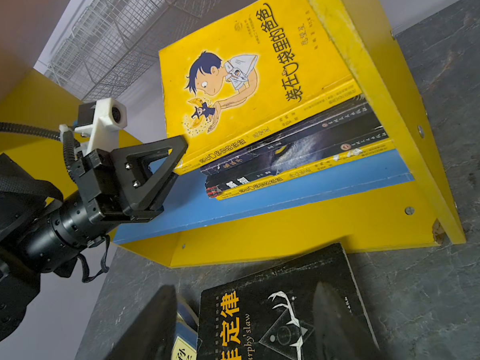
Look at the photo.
which way do i move the gripper sideways to line up with the yellow cartoon book at (255, 77)?
(a) right (b) left
(a)
To align with the stationary gripper, must the black book at (271, 330) move right?
(a) Yes (b) No
(b)
For reaching the yellow cartoon book at (255, 77), does the black book at (271, 330) go up or down in the picture?
(a) down (b) up
(b)
Determine whether a 5 inches forward translation of the gripper moves the fingertips beyond the point level with the yellow cartoon book at (255, 77).
(a) No (b) Yes
(a)
